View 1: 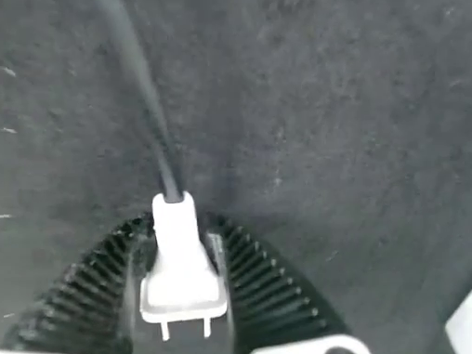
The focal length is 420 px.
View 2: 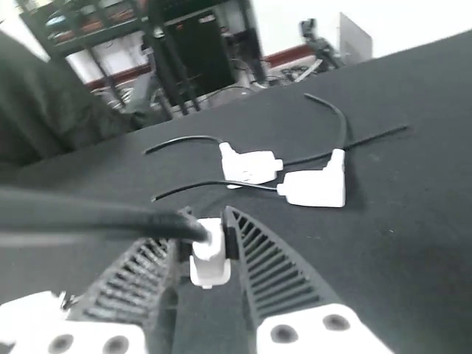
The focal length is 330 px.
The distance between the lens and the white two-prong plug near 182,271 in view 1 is 118 millimeters.
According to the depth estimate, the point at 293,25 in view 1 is 104 millimeters from the camera.
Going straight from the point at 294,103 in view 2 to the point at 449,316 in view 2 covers 267 millimeters.
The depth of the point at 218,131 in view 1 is 117 millimeters.
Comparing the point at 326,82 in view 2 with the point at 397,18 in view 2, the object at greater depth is the point at 397,18 in view 2.
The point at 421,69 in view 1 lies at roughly 111 millimeters from the camera.
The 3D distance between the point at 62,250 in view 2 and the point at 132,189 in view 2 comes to 96 millimeters.
